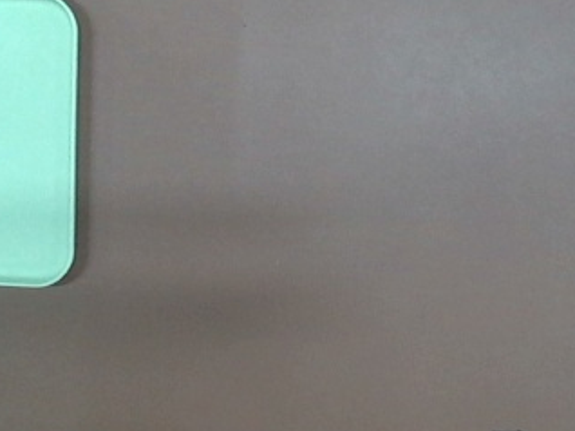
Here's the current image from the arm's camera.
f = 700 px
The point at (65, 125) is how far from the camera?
Looks like 64.3cm.
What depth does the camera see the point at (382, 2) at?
Its depth is about 61.2cm.
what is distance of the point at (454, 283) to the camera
Roughly 64.0cm.
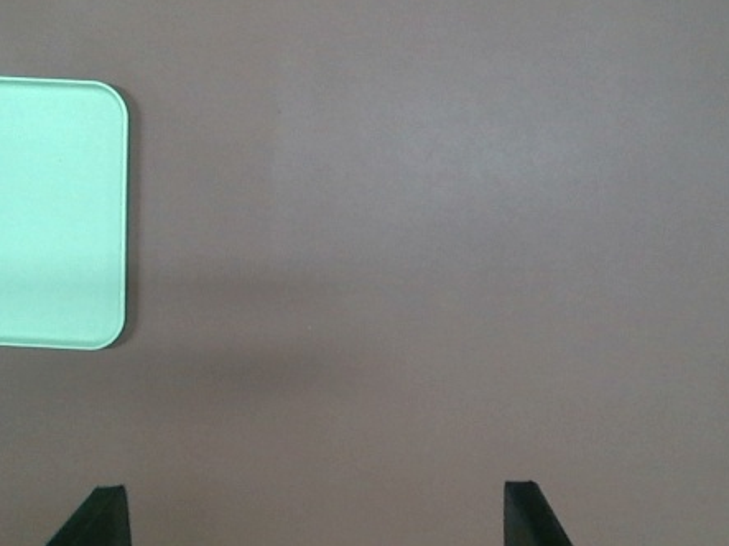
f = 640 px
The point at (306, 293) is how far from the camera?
Looks like 64.2cm.
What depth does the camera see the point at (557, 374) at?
Its depth is about 65.2cm.
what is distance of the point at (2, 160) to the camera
Roughly 62.2cm.
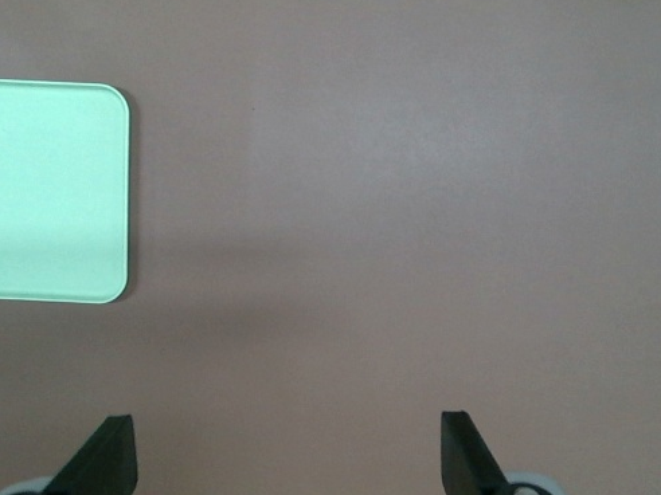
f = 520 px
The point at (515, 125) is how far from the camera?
Looks like 62.6cm.
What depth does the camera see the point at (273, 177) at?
Its depth is about 62.9cm.
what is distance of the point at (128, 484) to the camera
Roughly 14.5cm.
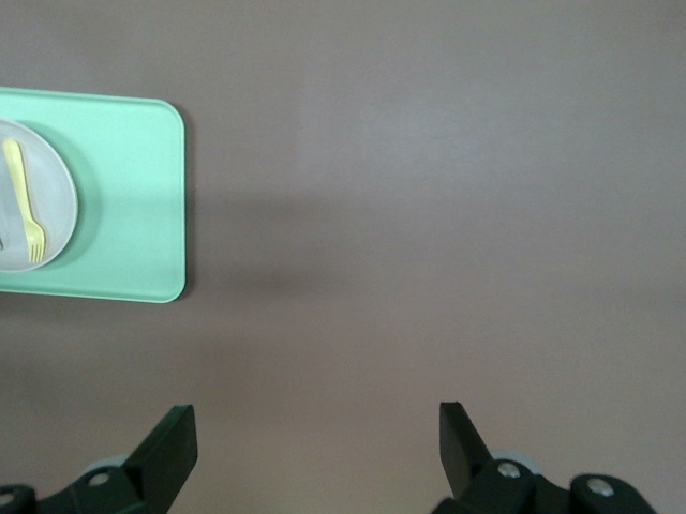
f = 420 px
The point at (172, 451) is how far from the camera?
Looks like 12.8cm.
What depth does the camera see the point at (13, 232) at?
Its depth is about 55.4cm.
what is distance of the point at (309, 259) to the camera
Roughly 56.1cm.
